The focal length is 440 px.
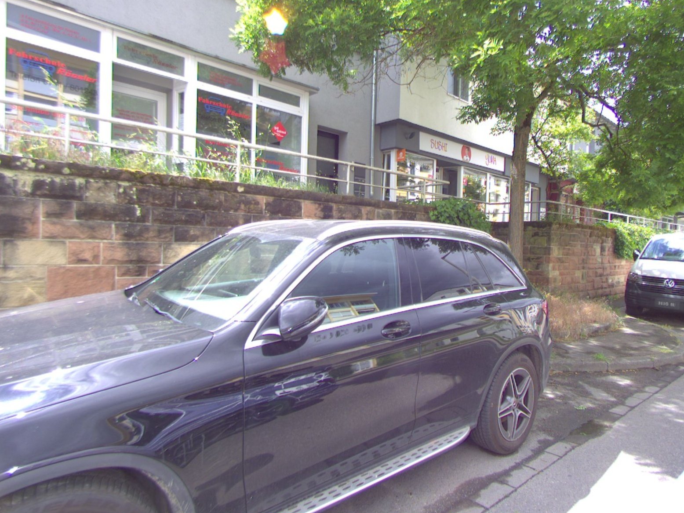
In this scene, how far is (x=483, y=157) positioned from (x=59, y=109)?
515 inches

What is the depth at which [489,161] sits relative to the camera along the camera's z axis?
14733 mm

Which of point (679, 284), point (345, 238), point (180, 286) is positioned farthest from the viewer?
point (679, 284)

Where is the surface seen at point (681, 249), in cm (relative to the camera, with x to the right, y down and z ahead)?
(835, -15, 1054)

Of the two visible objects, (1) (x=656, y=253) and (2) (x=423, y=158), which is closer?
(1) (x=656, y=253)

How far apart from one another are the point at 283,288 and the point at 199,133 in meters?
1.90

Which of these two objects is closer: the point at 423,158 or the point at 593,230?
the point at 593,230

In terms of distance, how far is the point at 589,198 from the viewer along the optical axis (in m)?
10.9

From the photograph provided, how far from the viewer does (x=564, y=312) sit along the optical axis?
663 centimetres

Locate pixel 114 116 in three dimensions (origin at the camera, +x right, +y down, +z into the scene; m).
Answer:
(-2.06, -1.22, 3.97)

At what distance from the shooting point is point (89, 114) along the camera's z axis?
3.83 metres

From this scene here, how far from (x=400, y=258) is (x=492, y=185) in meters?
14.8

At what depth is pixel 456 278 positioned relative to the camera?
3.12m

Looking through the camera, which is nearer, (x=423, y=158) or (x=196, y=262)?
(x=196, y=262)

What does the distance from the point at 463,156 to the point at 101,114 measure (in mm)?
11617

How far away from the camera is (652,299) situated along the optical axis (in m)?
9.20

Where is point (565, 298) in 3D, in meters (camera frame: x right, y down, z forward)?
(4.30, 0.78, 8.33)

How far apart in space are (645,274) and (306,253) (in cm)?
1009

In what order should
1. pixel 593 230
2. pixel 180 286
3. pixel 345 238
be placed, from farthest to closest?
pixel 593 230
pixel 180 286
pixel 345 238

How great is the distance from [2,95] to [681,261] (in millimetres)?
11549

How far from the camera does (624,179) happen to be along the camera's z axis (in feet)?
18.6

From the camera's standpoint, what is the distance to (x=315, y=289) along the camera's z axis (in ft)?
11.5

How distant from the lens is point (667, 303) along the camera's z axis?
903 cm
